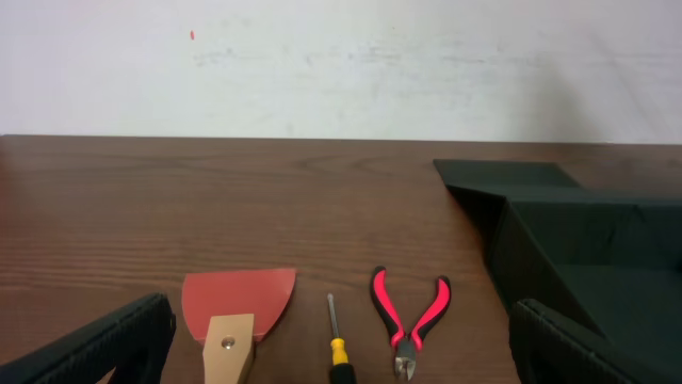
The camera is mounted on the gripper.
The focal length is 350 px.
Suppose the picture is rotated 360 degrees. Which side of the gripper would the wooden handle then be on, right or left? left
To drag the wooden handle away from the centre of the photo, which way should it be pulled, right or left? left
